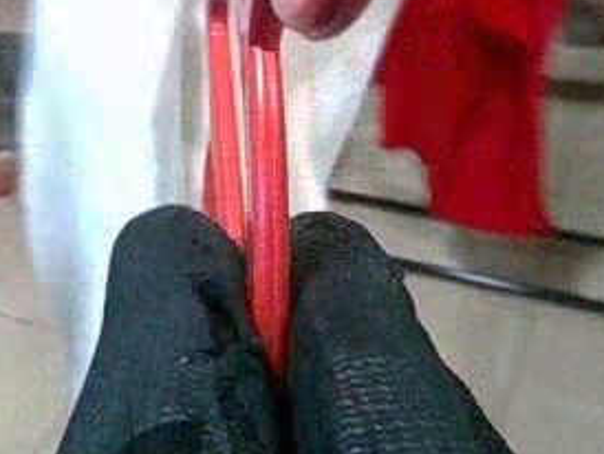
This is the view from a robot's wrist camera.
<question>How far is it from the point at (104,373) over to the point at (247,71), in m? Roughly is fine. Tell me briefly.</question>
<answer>I get 0.04 meters.</answer>
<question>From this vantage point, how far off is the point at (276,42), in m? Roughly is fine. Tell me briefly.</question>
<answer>Close to 0.09 meters.</answer>
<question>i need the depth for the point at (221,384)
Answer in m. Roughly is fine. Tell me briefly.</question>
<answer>Roughly 0.07 meters from the viewpoint.</answer>
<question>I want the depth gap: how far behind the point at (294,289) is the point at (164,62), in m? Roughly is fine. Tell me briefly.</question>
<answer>Around 0.06 meters, I think.</answer>
